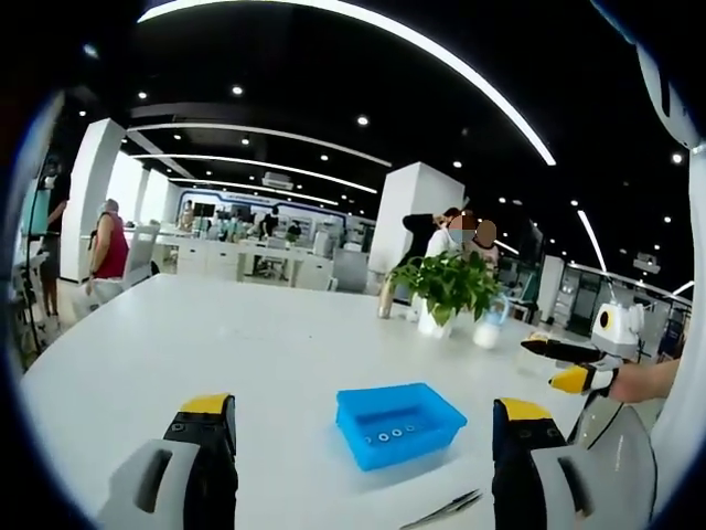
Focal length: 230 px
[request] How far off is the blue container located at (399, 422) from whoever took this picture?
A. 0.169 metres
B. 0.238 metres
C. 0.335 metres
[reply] C. 0.335 metres
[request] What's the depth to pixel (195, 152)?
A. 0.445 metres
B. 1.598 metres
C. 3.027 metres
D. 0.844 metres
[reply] C. 3.027 metres
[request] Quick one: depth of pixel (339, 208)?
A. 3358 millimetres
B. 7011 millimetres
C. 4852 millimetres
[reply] C. 4852 millimetres
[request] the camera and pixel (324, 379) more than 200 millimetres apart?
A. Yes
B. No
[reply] A. Yes
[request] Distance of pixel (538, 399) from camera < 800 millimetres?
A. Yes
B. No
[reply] A. Yes
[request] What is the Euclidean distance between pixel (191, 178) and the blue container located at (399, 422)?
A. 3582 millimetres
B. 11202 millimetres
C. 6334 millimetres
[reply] C. 6334 millimetres
